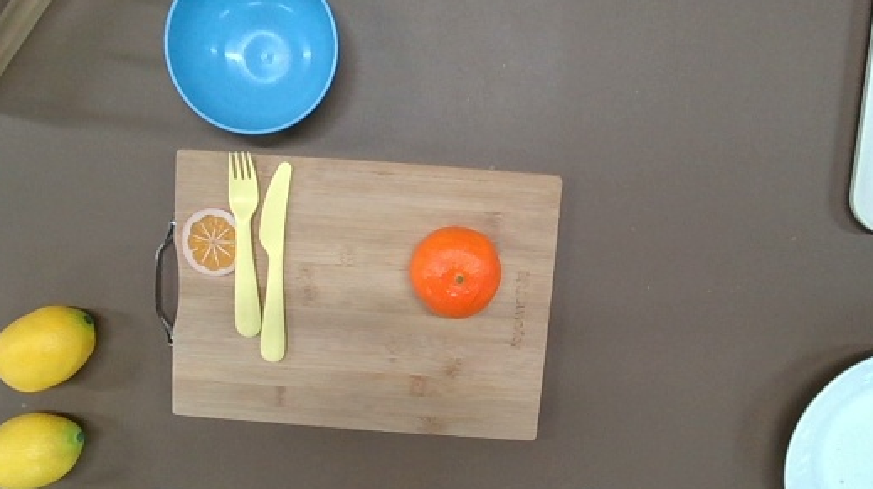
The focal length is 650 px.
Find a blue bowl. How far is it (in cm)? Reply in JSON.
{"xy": [249, 26], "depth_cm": 54.0}
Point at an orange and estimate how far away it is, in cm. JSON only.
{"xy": [455, 269], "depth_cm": 50.8}
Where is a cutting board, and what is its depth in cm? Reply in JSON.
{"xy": [372, 362], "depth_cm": 58.0}
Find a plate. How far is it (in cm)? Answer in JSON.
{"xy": [870, 444], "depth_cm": 59.3}
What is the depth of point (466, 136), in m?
0.564
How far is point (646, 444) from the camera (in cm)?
60.1
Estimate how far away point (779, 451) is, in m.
0.602
